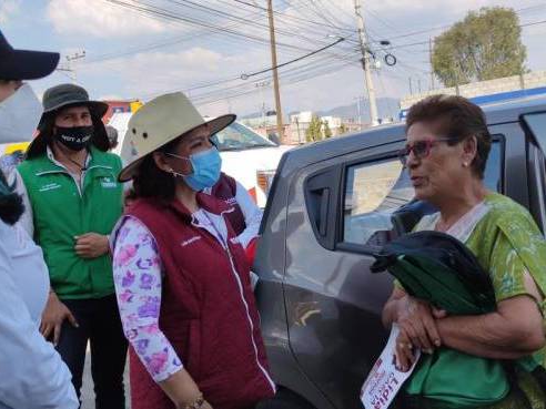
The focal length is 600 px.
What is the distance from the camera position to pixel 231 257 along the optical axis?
78.9 inches

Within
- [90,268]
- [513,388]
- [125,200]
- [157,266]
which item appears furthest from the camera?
[90,268]

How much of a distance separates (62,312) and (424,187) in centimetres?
170

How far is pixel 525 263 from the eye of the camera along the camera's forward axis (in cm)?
140

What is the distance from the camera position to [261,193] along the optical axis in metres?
7.36

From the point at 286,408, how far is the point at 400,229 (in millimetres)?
845

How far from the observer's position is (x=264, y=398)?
2.04 metres

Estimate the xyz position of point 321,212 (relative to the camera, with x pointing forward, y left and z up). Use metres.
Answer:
(2.40, -0.19, -0.03)

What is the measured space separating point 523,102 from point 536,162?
0.31 meters

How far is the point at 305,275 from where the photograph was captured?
7.67 ft

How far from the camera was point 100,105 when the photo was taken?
9.94ft

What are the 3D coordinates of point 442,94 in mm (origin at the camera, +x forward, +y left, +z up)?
(1710, -483, 314)

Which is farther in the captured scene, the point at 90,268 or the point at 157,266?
the point at 90,268

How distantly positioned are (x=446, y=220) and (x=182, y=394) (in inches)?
36.2

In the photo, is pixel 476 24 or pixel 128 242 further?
pixel 476 24

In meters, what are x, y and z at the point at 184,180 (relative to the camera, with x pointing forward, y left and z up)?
(2.01, 0.30, 0.08)

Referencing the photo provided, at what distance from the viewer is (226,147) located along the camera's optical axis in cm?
816

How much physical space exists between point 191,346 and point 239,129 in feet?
23.1

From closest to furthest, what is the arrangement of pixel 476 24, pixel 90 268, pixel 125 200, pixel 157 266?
1. pixel 157 266
2. pixel 125 200
3. pixel 90 268
4. pixel 476 24

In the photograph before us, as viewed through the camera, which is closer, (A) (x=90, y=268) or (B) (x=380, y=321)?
(B) (x=380, y=321)

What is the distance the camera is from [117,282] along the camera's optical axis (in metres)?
1.82

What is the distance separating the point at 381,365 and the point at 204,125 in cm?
99

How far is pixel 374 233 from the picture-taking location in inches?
91.0
